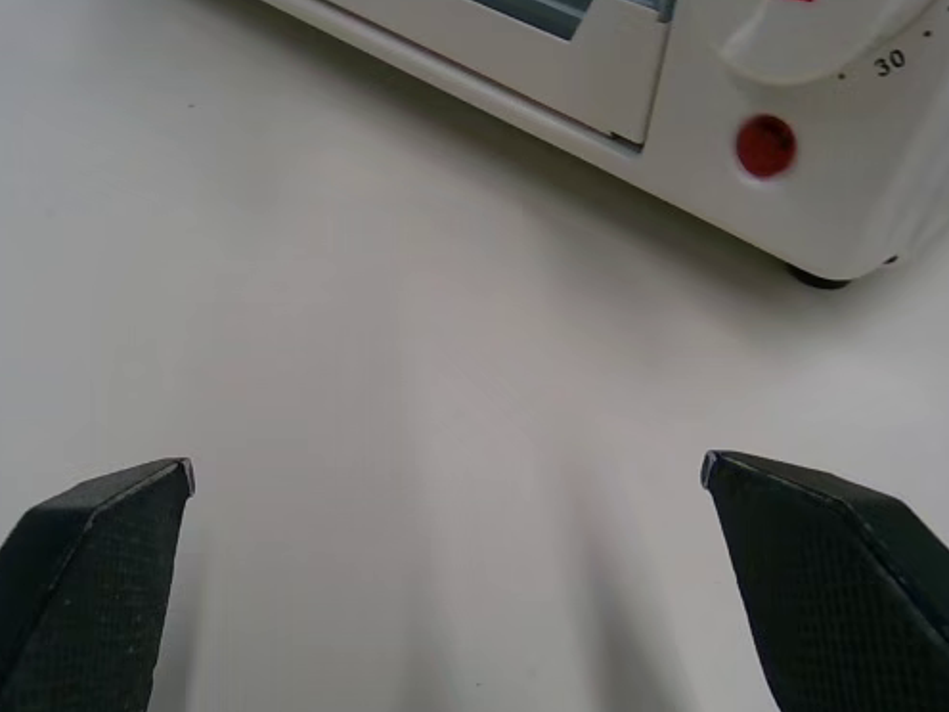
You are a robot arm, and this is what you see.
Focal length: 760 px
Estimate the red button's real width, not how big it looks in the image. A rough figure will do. 14 mm
